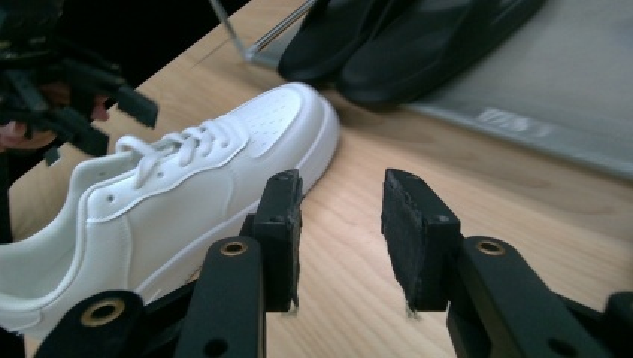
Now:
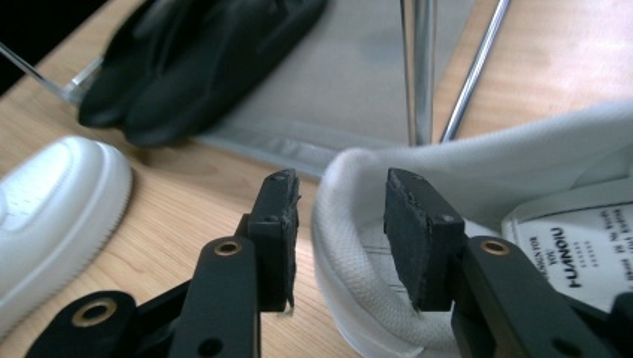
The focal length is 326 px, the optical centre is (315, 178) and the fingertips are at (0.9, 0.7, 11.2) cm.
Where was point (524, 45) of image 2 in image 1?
out of view
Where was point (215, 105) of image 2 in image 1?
[443, 72]
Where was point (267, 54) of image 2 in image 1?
[497, 31]
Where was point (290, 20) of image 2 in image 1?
out of view
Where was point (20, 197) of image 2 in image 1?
[258, 129]
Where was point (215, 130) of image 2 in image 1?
[431, 101]
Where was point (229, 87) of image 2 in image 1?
[458, 57]
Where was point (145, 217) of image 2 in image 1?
[351, 173]
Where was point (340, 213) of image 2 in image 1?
out of view
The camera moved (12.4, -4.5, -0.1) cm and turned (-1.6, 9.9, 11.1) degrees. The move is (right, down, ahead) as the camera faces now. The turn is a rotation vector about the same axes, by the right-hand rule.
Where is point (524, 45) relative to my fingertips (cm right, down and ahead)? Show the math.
Match in image 1: out of view, so can't triangulate
Estimated depth ≈ 24.2 cm
Right of the camera ≈ 15.7 cm
Down from the camera ≈ -10.0 cm
Offset = (right, down, depth) − fingertips = (15.7, -10.0, 24.2) − (0.9, 0.7, 11.2) = (14.8, -10.7, 13.0) cm
Between the fingers? no
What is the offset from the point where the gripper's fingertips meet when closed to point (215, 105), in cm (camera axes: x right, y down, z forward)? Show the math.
Match in image 1: (443, 72)
Lens distortion: small
Without the rotation = (443, 72) rotated by (1.6, -9.9, -11.1) degrees = (360, 50)
Shift in x = 360 − 215 = 145 px
Pixels from centre = 360 − 315 = 45 px
Depth = (focal length × move right − pixels from centre × move ahead) / shift = (326 × 12.4 − 45 × (-0.1)) / 145 = (4042.4 − (-4.5)) / 145 = 4046.9 / 145 = 27.9 cm
Right of the camera = (x − centre x) × depth / focal length = (215 − 315) × 27.9 / 326 = -8.6 cm
Down from the camera = (y − centre y) × depth / focal length = (105 − 178) × 27.9 / 326 = -6.2 cm
Offset = (right, down, depth) − fingertips = (-8.6, -6.2, 27.9) − (0.9, 0.7, 11.2) = (-9.5, -6.9, 16.7) cm
Between the fingers? no
